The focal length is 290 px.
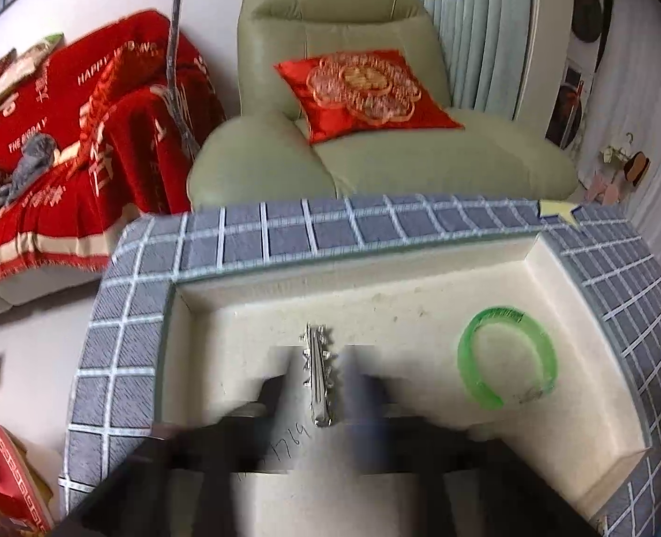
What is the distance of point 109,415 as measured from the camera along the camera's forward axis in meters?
0.127

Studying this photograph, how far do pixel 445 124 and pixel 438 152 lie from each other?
0.594 ft

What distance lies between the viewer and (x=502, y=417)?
0.445 feet

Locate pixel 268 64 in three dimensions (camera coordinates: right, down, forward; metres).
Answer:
(-0.195, -0.660, 0.746)

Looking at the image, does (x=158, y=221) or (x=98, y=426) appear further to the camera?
(x=158, y=221)

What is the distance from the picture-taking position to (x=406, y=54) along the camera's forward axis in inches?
32.02

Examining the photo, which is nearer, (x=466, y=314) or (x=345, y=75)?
(x=466, y=314)

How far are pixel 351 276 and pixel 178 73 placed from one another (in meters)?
1.085

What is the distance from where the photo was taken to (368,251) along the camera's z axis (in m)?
0.187

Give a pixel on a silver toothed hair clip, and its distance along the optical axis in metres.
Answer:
(319,373), 0.156 metres

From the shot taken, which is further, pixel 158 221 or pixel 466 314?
pixel 158 221

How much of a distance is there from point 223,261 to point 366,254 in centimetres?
11.9

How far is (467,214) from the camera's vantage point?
0.899 ft

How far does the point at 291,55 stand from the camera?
747mm

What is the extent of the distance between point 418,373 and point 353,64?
823 mm

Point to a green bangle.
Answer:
(500,313)

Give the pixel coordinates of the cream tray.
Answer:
[354, 268]

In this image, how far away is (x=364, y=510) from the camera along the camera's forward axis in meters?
0.106

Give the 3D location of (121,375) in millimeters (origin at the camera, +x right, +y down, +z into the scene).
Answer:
(-141, 71, 148)

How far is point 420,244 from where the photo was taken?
0.193m
